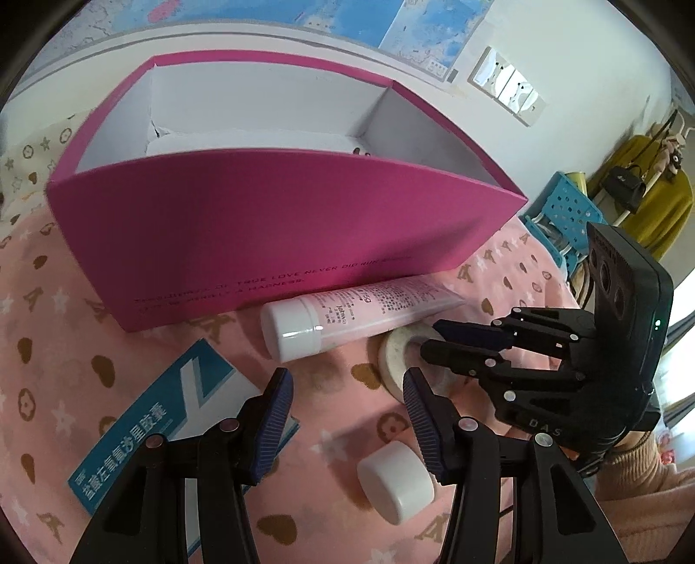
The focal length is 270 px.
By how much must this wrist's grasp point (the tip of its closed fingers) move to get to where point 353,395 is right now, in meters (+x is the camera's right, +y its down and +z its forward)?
(0.003, 0.018, 0.020)

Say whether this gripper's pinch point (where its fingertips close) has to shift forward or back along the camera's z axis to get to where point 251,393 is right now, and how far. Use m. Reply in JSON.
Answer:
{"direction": "back", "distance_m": 0.018}

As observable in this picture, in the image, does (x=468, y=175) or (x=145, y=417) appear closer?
(x=145, y=417)

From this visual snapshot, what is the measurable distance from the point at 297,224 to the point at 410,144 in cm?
23.9

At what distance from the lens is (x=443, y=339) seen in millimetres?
184

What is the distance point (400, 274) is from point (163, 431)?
19.0 centimetres

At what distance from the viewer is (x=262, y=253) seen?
115 millimetres

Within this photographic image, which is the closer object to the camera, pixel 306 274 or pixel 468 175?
pixel 306 274

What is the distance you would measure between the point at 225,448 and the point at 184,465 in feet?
0.055

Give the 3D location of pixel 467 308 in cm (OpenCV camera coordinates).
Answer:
(10.9, 0.3, 22.9)

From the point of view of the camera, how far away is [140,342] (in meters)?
0.116

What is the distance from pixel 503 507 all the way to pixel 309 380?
0.580 feet

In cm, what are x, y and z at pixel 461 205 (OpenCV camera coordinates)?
(6.9, -6.1, 14.6)

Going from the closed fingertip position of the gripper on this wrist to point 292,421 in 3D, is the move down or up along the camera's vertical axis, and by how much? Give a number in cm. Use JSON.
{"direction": "down", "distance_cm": 1.9}

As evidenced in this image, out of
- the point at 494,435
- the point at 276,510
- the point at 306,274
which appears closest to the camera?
the point at 494,435

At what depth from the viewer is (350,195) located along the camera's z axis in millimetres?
104

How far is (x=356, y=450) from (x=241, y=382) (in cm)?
7.2

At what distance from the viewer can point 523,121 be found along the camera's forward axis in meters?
0.389

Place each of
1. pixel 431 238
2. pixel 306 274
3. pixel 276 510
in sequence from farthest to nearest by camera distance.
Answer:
pixel 431 238
pixel 306 274
pixel 276 510

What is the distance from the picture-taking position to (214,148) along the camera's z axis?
0.708ft

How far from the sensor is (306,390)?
0.142 m

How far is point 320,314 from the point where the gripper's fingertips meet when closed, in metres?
0.033

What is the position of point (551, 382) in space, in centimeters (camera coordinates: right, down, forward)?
(11.2, 4.2, 11.3)

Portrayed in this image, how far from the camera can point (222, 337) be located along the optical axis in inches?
5.48

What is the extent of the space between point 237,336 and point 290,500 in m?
0.094

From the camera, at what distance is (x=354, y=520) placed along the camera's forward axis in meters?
0.108

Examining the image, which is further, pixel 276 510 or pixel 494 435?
pixel 276 510
